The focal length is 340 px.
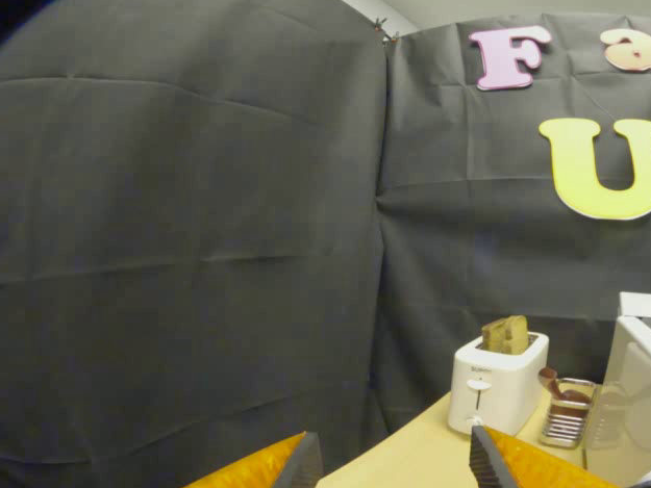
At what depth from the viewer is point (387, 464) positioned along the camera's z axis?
1.315 ft

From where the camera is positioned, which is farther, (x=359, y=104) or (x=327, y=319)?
(x=359, y=104)

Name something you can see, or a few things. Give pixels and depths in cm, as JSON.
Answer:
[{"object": "toaster", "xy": [494, 385], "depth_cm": 42.5}, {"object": "small rack", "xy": [567, 411], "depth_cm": 36.2}]

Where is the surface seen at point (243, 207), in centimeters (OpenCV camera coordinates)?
(-18.4, -9.4, 72.3)

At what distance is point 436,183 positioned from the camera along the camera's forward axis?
93.6cm

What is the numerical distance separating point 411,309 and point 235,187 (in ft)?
2.06

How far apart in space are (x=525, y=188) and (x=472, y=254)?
25.9cm

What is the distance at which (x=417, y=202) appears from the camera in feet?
3.18

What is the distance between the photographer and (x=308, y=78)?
864 millimetres

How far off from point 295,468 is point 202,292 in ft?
1.97

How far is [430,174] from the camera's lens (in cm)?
95.0

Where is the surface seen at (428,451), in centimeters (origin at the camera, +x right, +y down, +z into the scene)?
(15.6, 38.5, 42.6)

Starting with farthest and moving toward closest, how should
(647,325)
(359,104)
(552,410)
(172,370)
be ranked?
(359,104) > (172,370) > (552,410) > (647,325)

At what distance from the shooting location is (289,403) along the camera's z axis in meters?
0.74

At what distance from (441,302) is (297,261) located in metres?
0.44

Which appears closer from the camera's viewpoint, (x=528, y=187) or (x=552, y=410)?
(x=552, y=410)

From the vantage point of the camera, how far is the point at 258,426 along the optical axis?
676 mm

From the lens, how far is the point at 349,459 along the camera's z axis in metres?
0.84
